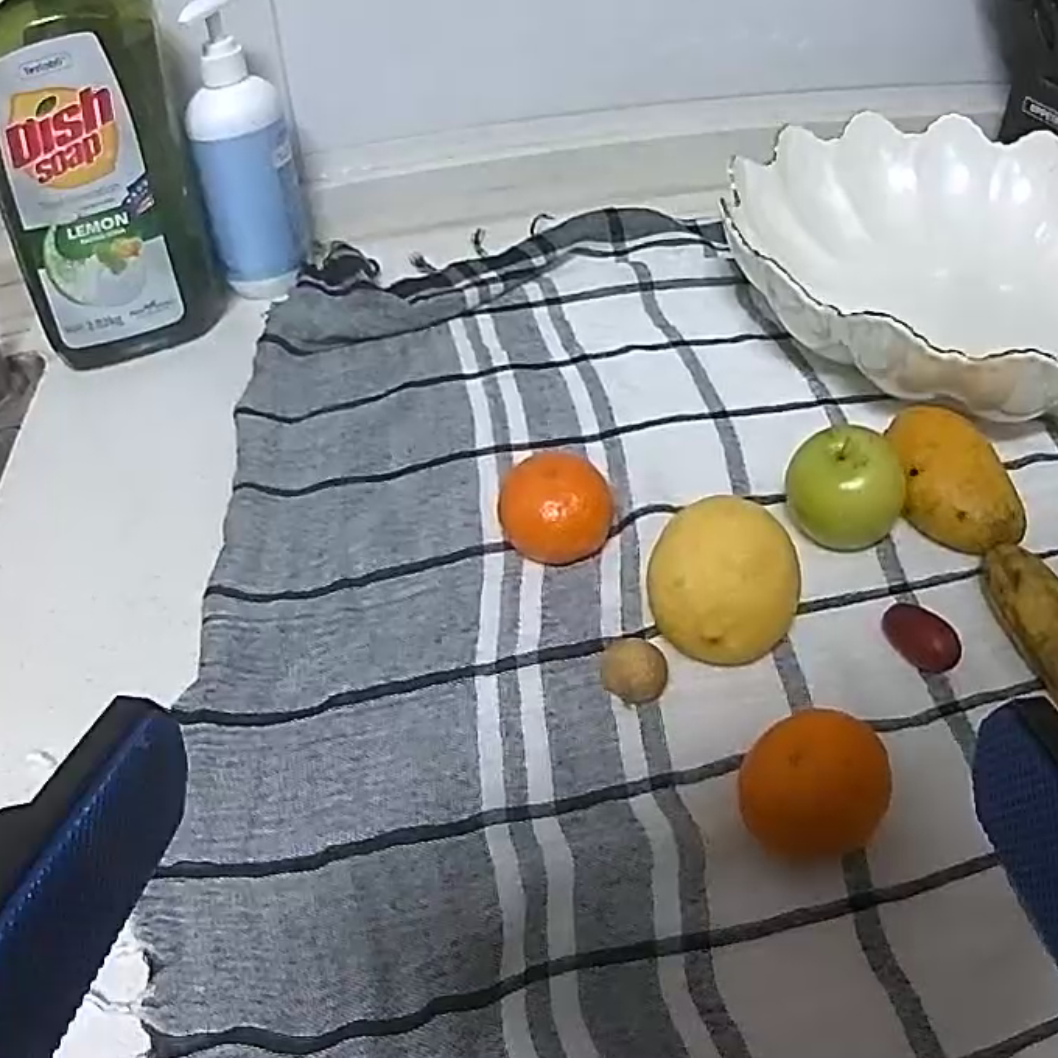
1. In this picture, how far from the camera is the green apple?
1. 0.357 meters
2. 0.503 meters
1
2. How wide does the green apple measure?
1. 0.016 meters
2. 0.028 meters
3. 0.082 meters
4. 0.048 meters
4
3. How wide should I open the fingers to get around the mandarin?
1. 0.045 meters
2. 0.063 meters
1
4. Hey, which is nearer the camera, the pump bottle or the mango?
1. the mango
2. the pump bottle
1
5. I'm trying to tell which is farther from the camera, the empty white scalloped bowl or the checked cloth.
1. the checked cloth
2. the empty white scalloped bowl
2
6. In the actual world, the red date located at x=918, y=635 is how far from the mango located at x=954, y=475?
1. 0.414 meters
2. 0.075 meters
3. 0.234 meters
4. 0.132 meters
2
